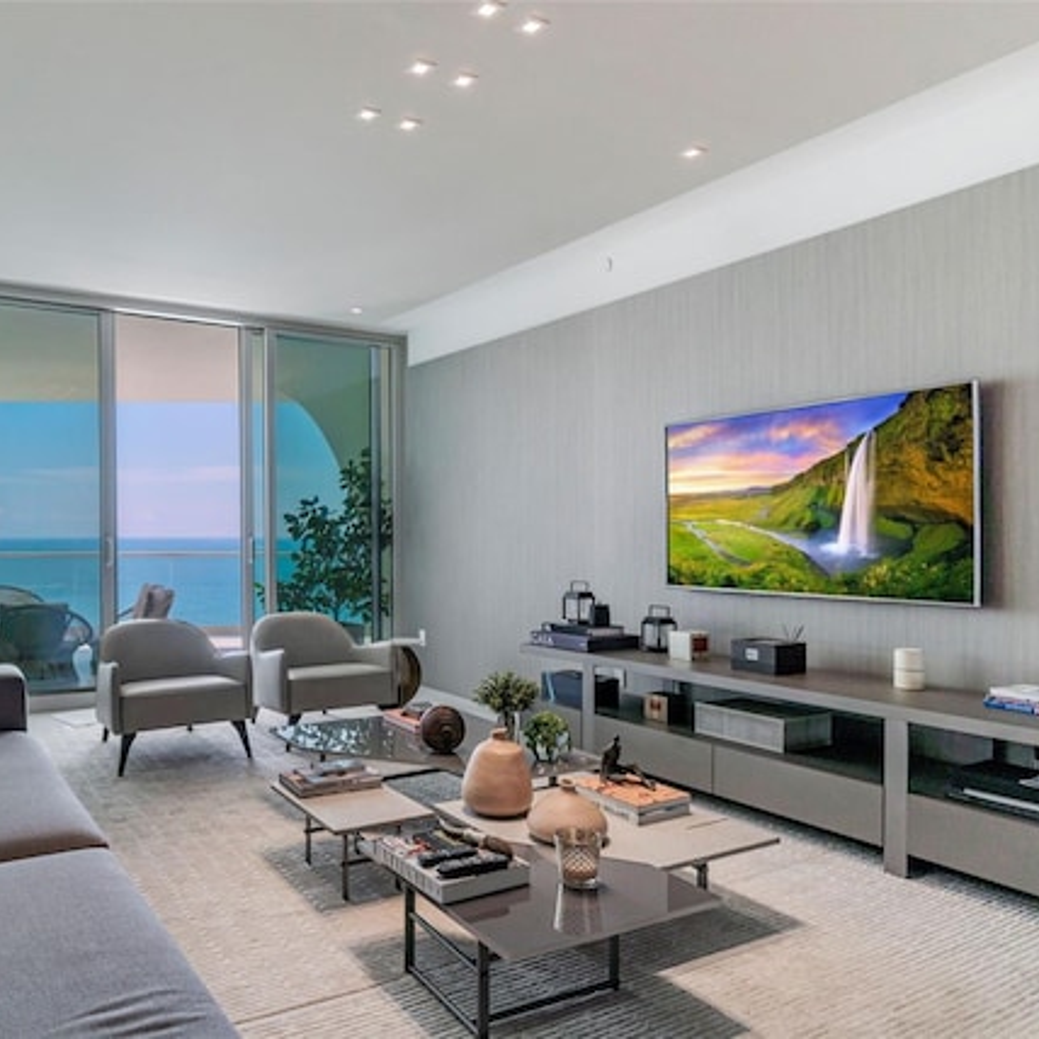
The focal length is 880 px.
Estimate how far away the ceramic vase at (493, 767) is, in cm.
281.7
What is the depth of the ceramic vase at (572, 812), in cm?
254.1
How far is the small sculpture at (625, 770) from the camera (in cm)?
307.4
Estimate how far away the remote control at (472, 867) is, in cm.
226.2
